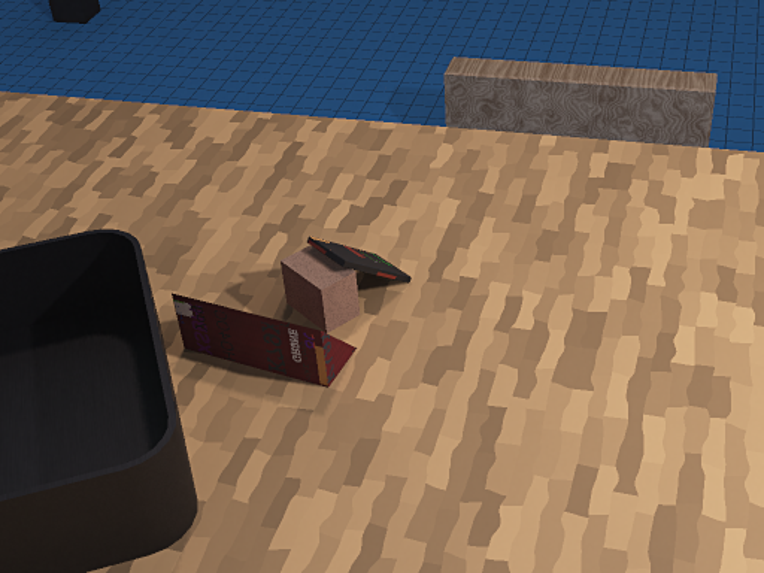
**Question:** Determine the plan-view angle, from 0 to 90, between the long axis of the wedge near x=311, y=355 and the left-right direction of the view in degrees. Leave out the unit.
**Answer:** 25

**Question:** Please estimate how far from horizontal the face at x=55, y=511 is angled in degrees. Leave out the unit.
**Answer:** 90

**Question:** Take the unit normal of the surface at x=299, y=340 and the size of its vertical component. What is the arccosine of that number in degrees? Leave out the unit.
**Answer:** 90

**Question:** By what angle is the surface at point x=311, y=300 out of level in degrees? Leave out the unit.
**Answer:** 90

